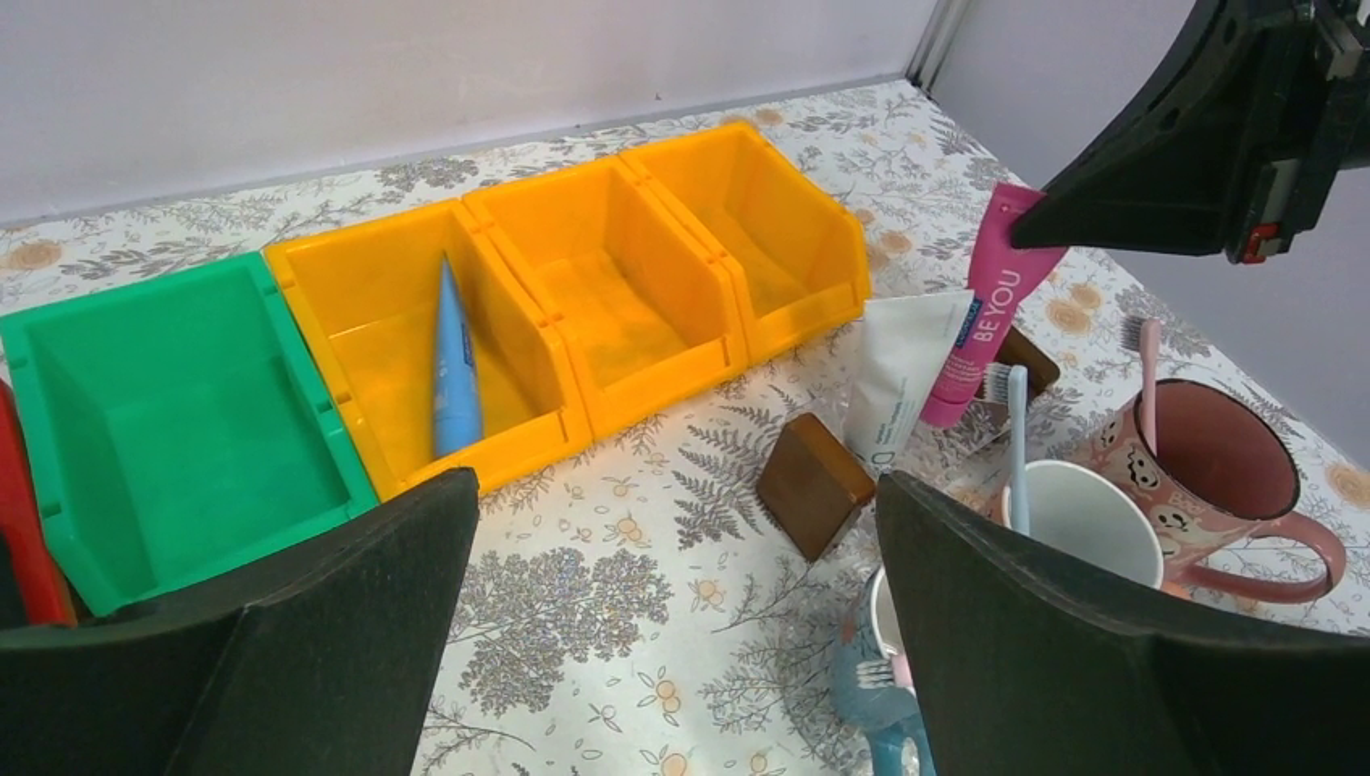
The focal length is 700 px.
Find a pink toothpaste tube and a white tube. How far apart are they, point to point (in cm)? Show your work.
Pink toothpaste tube: at (1010, 270), depth ≈ 33.7 cm
White tube: at (915, 324), depth ≈ 31.4 cm
Offset in the image plane ≈ 6.1 cm
Depth offset = 33.7 − 31.4 = 2.3 cm
Straight-line distance = √(offset in the image plane² + depth offset²) = √(6.1² + 2.3²) = 6.5 cm
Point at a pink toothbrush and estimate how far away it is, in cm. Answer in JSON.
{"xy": [1149, 340], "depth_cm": 36.0}
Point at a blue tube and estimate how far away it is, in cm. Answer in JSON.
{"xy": [459, 432], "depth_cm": 40.3}
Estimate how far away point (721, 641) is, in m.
0.39
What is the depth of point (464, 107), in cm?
60.2
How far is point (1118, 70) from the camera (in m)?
0.67
